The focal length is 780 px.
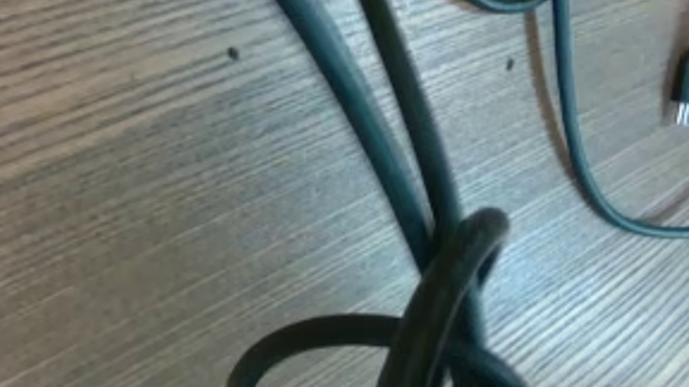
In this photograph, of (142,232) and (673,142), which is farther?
(673,142)

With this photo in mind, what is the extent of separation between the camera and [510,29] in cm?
26.9

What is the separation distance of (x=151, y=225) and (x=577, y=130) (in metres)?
0.176

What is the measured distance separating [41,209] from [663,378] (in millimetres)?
347

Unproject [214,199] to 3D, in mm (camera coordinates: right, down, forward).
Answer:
(-34, 2, 208)

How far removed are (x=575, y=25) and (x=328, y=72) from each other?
0.119m

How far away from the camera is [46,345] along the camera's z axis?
0.614 ft

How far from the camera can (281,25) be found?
0.210m

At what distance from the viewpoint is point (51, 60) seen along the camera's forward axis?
6.89 inches

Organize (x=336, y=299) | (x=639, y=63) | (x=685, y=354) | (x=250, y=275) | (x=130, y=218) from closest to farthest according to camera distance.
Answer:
(x=130, y=218) → (x=250, y=275) → (x=336, y=299) → (x=639, y=63) → (x=685, y=354)

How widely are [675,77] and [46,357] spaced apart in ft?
0.950

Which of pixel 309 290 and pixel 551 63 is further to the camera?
pixel 551 63

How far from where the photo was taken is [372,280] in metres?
0.251

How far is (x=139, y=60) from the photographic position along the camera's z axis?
0.188 meters

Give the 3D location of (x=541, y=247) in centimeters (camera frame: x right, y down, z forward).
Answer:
(8.0, 2.2, 30.8)

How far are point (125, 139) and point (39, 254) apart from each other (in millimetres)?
33

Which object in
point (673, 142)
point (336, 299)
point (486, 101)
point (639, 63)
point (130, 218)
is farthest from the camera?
point (673, 142)

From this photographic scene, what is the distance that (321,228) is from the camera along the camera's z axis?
0.233 meters

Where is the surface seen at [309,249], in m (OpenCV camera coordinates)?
(-0.010, 0.017, 0.233)

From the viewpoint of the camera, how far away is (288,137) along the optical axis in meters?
0.219

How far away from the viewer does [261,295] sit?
224mm

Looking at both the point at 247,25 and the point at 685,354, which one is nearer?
the point at 247,25

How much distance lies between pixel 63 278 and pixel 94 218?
16 mm
